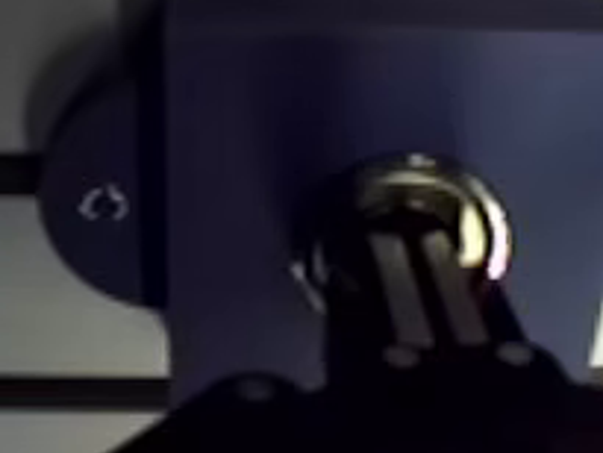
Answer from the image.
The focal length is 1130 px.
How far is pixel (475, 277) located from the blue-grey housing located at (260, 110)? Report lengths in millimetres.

41mm

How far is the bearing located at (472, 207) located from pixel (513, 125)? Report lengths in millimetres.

14mm

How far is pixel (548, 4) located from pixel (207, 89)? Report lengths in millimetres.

56mm

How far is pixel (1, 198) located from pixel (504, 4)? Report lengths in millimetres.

95mm

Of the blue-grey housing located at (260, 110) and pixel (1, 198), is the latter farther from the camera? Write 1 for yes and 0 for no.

1

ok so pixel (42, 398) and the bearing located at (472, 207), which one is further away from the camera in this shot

pixel (42, 398)

